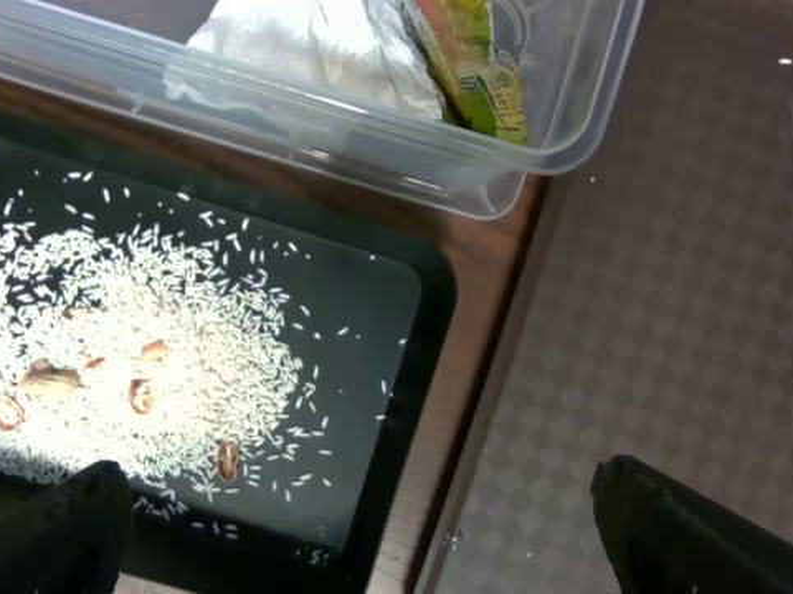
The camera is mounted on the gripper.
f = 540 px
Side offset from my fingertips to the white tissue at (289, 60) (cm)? 3.5 cm to the left.
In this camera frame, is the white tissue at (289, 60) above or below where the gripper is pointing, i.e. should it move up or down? Up.
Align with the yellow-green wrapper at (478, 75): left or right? Right.
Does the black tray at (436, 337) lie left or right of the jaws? Right.
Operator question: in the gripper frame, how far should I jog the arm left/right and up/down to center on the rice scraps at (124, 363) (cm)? 12.2 cm to the left, 8.2 cm down.
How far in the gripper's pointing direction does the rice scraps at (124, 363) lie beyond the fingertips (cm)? Approximately 16.5 cm.
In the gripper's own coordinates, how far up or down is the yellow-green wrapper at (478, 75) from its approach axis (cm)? 5.7 cm up.
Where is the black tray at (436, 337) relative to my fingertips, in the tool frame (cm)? 4.0 cm to the right, 6.7 cm down, 16.8 cm forward.
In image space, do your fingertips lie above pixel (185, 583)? Yes.
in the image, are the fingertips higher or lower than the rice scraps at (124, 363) Lower.
